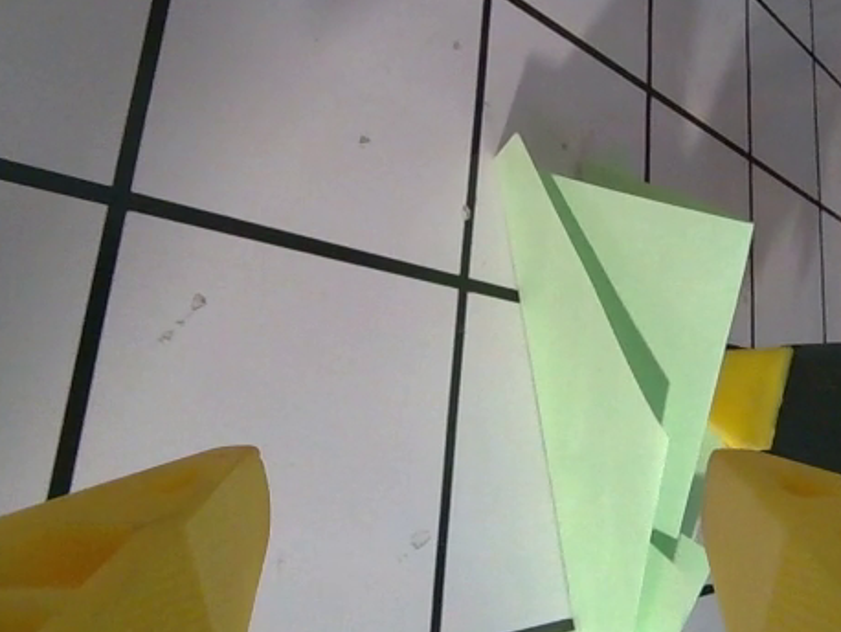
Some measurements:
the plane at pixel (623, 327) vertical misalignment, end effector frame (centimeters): down 4.6
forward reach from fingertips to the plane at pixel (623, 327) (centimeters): 10.2
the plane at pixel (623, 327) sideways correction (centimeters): right 4.1
